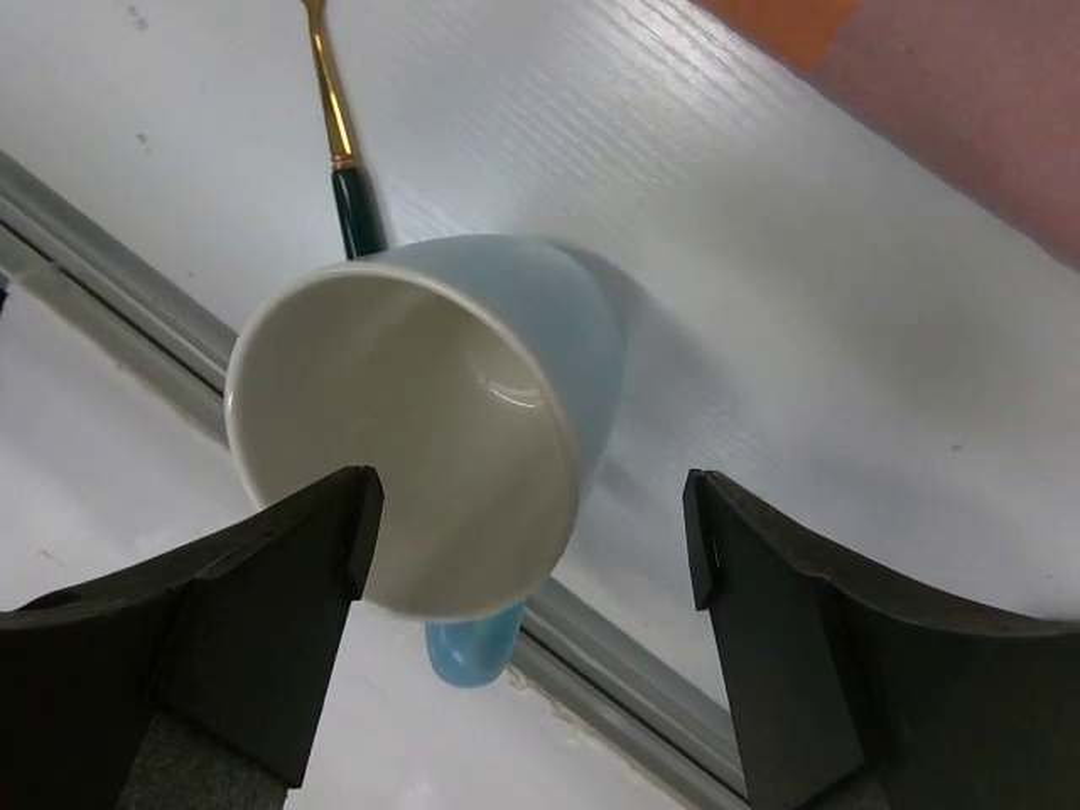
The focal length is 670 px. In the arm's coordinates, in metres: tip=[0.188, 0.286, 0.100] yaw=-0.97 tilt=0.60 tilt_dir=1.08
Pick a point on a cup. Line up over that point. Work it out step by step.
Cup: at (424, 424)
Going straight down, the gripper lands at: (611, 379)
Offset right in the image ~ -0.049 m
Offset up in the image ~ -0.006 m
Image right, in the arm's axes = (cos(yaw), sin(yaw)) = (cos(-0.97), sin(-0.97)) = (0.565, -0.825)
Image up, in the arm's axes = (-sin(yaw), cos(yaw)) = (0.825, 0.565)
Move = offset right * image right + offset up * image up = -0.049 * (0.565, -0.825) + (-0.006) * (0.825, 0.565) = (-0.033, 0.037) m
Target = tip + move = (0.188, 0.286) + (-0.033, 0.037) = (0.155, 0.323) m
Length of the move = sqrt((-0.033)**2 + 0.037**2) = 0.050 m
Lined up before moving (within 0.02 m)? 0.050 >= 0.02, so no
